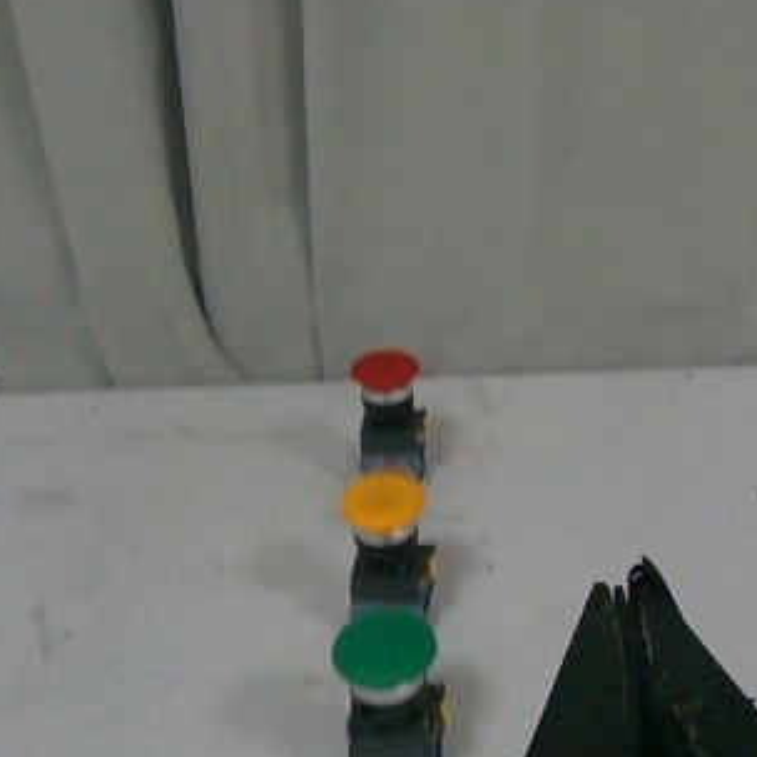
Camera-to-yellow cap near <384, 501> range?
Options: 1.87 m | 0.43 m | 0.90 m | 0.21 m
0.43 m
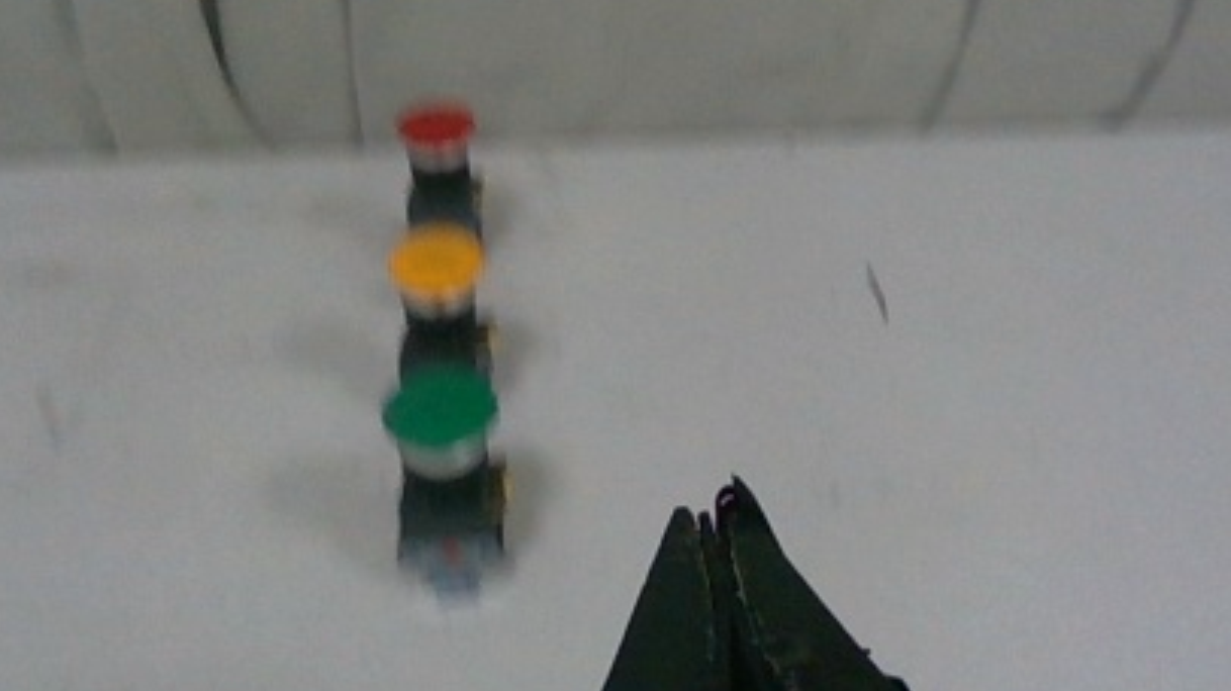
Camera-to-yellow cap near <438, 259> range?
Options: 0.87 m | 0.47 m | 0.25 m
0.47 m
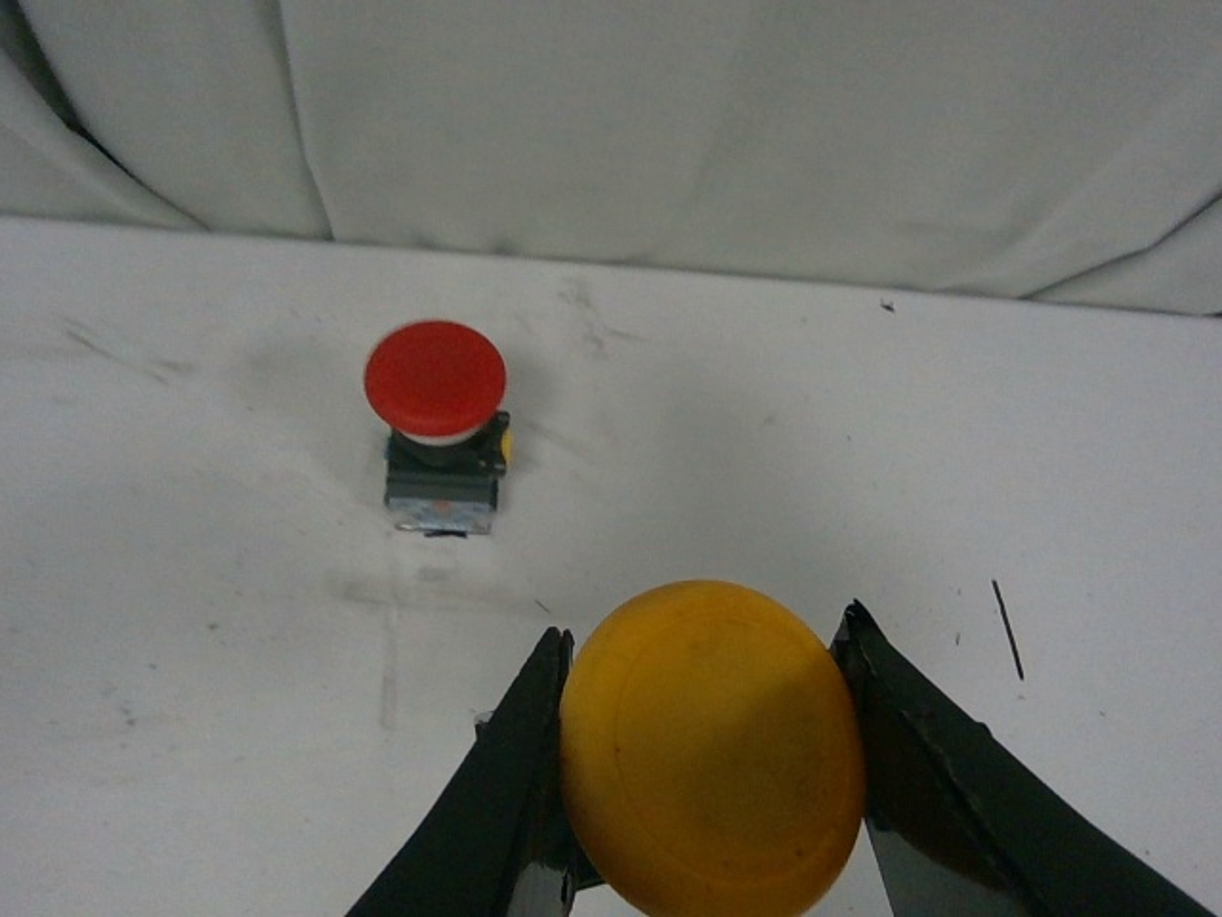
Camera-to-yellow cap near <715, 772> range?
Options: 0.08 m | 0.12 m | 0.18 m
0.08 m
